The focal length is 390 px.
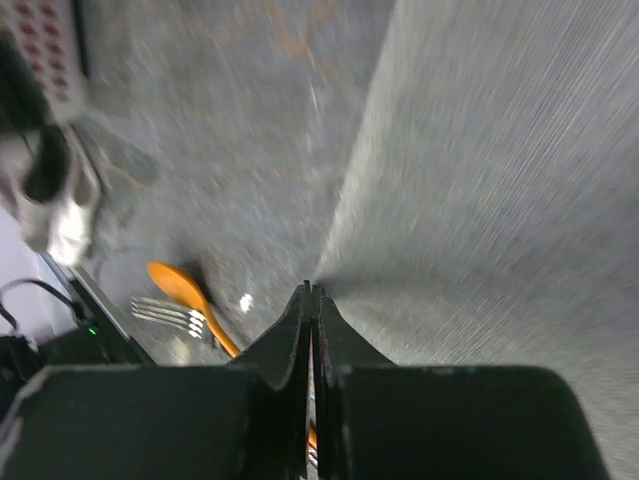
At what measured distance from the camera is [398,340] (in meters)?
0.150

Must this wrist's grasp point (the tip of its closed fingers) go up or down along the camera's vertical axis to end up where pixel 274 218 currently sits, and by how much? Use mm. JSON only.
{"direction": "up", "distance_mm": 31}

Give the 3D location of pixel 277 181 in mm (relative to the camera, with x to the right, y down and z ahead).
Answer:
(-18, -26, 173)

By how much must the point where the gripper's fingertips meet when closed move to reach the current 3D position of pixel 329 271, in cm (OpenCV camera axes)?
(0.7, -0.8, 1.8)

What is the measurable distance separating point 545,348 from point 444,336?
0.032 m

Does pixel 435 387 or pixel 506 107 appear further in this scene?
pixel 506 107

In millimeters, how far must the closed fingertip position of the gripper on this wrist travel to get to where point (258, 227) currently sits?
59

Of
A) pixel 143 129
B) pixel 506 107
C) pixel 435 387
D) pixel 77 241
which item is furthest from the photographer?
pixel 77 241

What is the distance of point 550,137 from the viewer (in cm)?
9.6

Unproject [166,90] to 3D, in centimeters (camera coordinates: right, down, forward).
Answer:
(-8.3, -8.3, 21.3)

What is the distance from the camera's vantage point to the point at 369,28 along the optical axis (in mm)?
122

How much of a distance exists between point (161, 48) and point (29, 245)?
0.276m

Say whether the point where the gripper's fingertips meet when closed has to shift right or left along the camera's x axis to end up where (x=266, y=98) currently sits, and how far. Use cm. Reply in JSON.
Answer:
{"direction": "left", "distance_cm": 2.0}

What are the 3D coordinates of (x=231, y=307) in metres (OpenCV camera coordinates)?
(-0.052, 0.040, 0.237)

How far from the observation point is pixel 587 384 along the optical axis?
0.105 meters

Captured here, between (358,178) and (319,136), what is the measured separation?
0.078ft

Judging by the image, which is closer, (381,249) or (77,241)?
(381,249)

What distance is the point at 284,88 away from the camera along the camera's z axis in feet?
0.506

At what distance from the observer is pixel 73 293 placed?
48.3 centimetres

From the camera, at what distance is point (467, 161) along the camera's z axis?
112 millimetres

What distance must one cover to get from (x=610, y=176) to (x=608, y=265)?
22 mm

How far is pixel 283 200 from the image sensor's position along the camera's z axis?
174mm

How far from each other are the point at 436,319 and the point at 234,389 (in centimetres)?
11.3

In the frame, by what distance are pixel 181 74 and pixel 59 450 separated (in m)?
0.203

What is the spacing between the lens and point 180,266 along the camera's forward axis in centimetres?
26.8

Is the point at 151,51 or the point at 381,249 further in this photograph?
the point at 151,51

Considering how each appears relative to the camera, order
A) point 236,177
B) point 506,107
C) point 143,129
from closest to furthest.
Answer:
point 506,107, point 236,177, point 143,129
